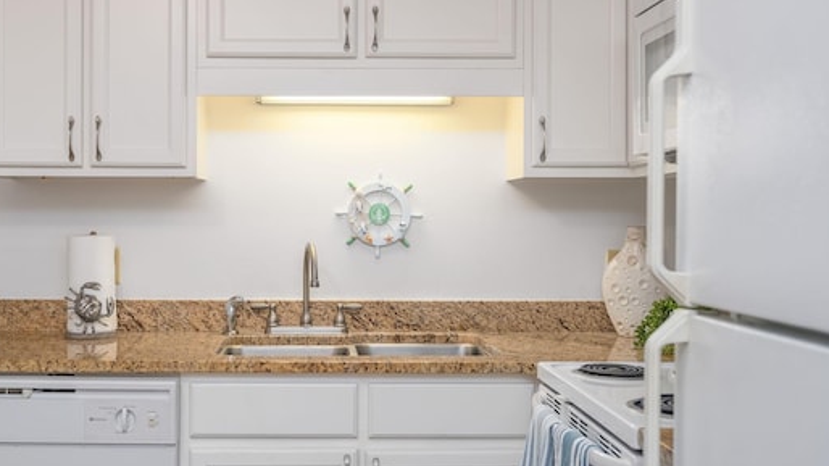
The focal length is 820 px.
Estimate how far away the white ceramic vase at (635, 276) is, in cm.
270.5
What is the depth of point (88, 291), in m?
2.646
